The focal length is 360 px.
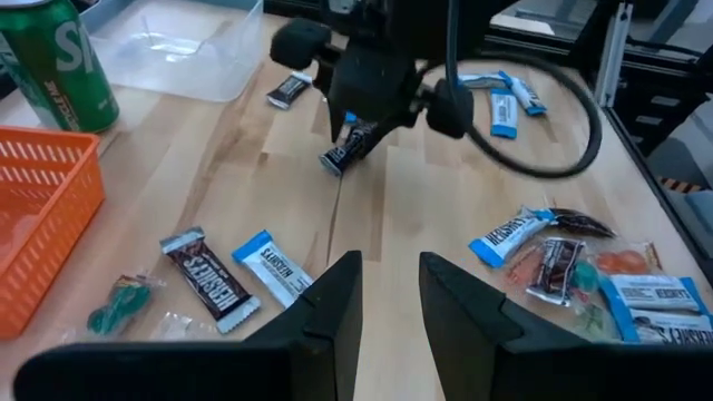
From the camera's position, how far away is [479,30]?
8.59 inches

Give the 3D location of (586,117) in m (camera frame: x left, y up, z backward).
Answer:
(-0.323, 0.123, -0.509)

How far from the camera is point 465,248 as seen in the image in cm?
32.8

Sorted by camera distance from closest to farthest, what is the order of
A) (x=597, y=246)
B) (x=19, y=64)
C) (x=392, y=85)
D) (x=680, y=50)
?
(x=392, y=85) < (x=19, y=64) < (x=597, y=246) < (x=680, y=50)

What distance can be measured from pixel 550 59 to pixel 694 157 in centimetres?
213.5

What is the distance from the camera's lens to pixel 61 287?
0.26 m

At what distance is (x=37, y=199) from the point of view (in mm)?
295

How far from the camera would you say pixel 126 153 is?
0.35m

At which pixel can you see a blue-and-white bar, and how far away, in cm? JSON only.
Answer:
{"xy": [274, 265], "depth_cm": 27.7}

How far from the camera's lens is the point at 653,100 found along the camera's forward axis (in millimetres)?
624

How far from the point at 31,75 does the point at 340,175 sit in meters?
0.27

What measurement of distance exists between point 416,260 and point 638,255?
221mm

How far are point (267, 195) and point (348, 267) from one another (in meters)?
0.26

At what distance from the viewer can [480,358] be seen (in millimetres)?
66

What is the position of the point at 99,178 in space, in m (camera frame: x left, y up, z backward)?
(0.212, 0.020, -0.292)

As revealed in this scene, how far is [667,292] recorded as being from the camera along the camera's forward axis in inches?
12.35

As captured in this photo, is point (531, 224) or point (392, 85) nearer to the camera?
point (392, 85)

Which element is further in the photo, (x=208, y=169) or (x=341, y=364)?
(x=208, y=169)
